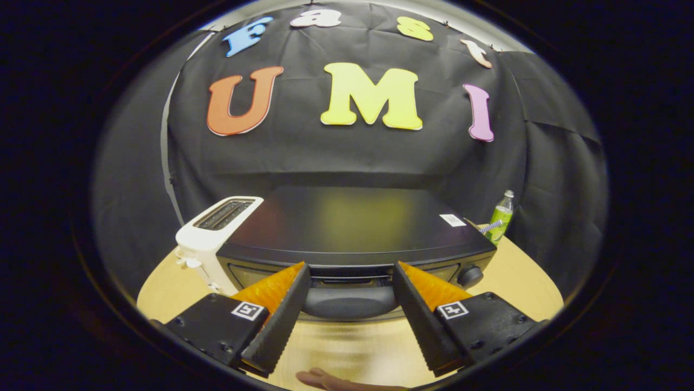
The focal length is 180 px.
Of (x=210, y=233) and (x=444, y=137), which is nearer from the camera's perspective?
(x=210, y=233)

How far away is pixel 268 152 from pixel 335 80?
1.158ft

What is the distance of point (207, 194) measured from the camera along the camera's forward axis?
475 millimetres

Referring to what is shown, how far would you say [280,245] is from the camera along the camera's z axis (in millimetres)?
156

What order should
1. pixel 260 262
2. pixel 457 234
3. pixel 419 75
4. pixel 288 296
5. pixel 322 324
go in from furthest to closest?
pixel 419 75, pixel 322 324, pixel 457 234, pixel 260 262, pixel 288 296

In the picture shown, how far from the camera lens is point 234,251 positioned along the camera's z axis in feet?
0.444

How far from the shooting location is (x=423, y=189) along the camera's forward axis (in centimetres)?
57.0

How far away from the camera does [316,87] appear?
1.461 ft

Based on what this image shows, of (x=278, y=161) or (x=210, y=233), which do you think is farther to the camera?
(x=278, y=161)

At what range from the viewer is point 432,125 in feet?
1.682

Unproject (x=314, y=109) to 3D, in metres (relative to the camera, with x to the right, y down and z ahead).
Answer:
(-0.115, -0.313, 0.465)

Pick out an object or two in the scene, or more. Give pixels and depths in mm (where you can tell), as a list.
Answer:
- black toaster oven (352, 228): 197 mm
- white toaster (209, 239): 179 mm
- round wooden worktop (520, 282)
- green bottle (500, 220)

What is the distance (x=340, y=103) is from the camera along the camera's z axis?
1.543 ft

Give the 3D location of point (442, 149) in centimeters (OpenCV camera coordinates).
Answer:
(32.0, -19.8, 53.4)

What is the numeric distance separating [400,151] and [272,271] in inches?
20.32

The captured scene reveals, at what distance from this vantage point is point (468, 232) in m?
0.189

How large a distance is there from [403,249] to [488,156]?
73.6cm

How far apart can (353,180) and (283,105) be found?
0.363m
